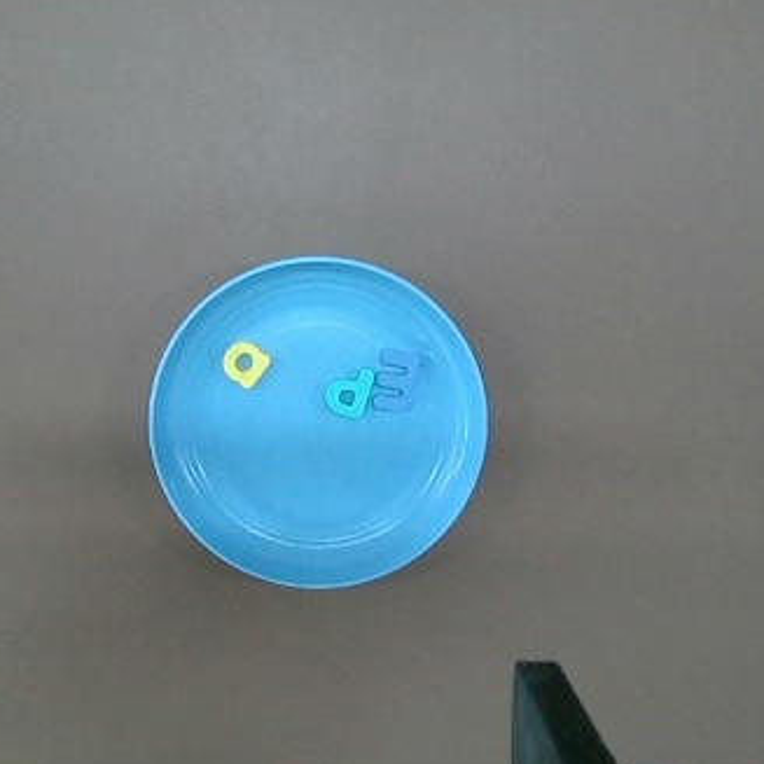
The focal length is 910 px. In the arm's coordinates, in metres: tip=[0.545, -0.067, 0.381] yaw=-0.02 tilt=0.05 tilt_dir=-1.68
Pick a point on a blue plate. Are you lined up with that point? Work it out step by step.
Blue plate: at (300, 482)
Spot straight below the gripper: (292, 357)
Offset right in the image ≈ 0.003 m
Offset up in the image ≈ -0.077 m
Image right, in the arm's axes = (cos(yaw), sin(yaw)) = (cos(-0.02), sin(-0.02)) = (1.000, -0.020)
Image up, in the arm's axes = (-sin(yaw), cos(yaw)) = (0.020, 1.000)
Move = offset right * image right + offset up * image up = 0.003 * (1.000, -0.020) + (-0.077) * (0.020, 1.000) = (0.001, -0.077) m
Goal = tip + move = (0.545, -0.067) + (0.001, -0.077) = (0.546, -0.144) m
Distance to move = sqrt(0.001^2 + (-0.077)^2) = 0.077 m
Lined up (within 0.02 m)? 0.077 >= 0.02, so no
